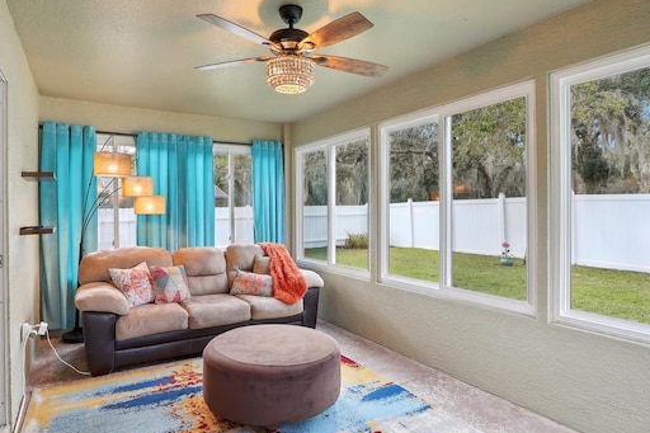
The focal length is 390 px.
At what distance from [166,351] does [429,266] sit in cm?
242

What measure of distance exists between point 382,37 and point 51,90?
3336 millimetres

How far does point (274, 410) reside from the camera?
86.8 inches

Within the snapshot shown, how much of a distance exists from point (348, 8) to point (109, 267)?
10.2 ft

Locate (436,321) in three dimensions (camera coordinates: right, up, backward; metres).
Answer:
(0.91, -0.87, -3.27)

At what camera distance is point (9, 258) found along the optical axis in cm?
215

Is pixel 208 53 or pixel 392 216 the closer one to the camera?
pixel 208 53

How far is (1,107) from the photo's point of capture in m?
2.12

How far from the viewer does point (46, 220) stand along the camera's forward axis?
3.99 metres

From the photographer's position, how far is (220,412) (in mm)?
2275

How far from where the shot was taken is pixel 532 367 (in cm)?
262

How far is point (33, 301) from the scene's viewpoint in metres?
3.49

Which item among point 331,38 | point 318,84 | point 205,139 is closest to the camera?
point 331,38

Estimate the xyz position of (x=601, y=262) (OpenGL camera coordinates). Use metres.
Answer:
(1.70, -0.28, -2.48)

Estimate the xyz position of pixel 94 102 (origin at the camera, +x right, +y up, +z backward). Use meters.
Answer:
(-2.56, 1.27, -4.28)

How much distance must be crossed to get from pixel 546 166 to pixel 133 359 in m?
3.41

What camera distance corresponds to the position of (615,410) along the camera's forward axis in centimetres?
224

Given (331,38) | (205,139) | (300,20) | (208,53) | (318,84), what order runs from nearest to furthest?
(331,38)
(300,20)
(208,53)
(318,84)
(205,139)

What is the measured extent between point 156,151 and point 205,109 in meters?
0.75

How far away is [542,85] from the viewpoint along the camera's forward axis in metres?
2.58

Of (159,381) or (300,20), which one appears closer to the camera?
(300,20)

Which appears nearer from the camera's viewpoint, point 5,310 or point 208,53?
point 5,310

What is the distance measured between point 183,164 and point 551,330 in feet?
13.4
